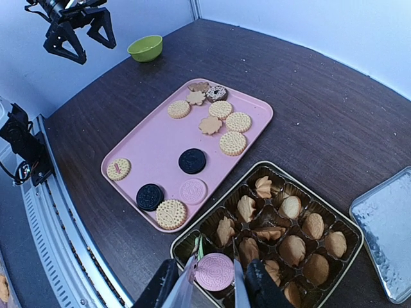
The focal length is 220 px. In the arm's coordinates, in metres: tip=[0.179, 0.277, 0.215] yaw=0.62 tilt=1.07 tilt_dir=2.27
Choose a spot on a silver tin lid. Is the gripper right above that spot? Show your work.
Silver tin lid: at (385, 231)
Where the gripper would land: (235, 284)
Offset right in the picture ≈ 0.241 m
Offset up in the picture ≈ 0.034 m
Picture right, in the arm's axes = (cos(yaw), sin(yaw)) = (cos(0.62), sin(0.62)) = (0.814, 0.581)
Picture up, in the arm's axes = (-sin(yaw), cos(yaw)) = (-0.581, 0.814)
Move = offset right * picture right + offset up * picture up = 0.241 * (0.814, 0.581) + 0.034 * (-0.581, 0.814) = (0.176, 0.168) m
Goal = tip + move = (0.179, 0.277) + (0.176, 0.168) = (0.355, 0.445) m
Distance to move = sqrt(0.176^2 + 0.168^2) = 0.243 m
Lined up (within 0.02 m)? 0.243 >= 0.02, so no
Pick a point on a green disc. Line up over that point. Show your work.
Green disc: at (201, 248)
Where the gripper would land: (235, 284)
Offset right in the picture ≈ -0.037 m
Offset up in the picture ≈ 0.044 m
Picture right, in the arm's axes = (cos(yaw), sin(yaw)) = (cos(0.62), sin(0.62)) = (0.814, 0.581)
Picture up, in the arm's axes = (-sin(yaw), cos(yaw)) = (-0.581, 0.814)
Move = offset right * picture right + offset up * picture up = -0.037 * (0.814, 0.581) + 0.044 * (-0.581, 0.814) = (-0.056, 0.014) m
Goal = tip + move = (0.179, 0.277) + (-0.056, 0.014) = (0.123, 0.291) m
Distance to move = sqrt((-0.056)^2 + 0.014^2) = 0.058 m
Lined up already (within 0.02 m)? 0.058 >= 0.02, so no
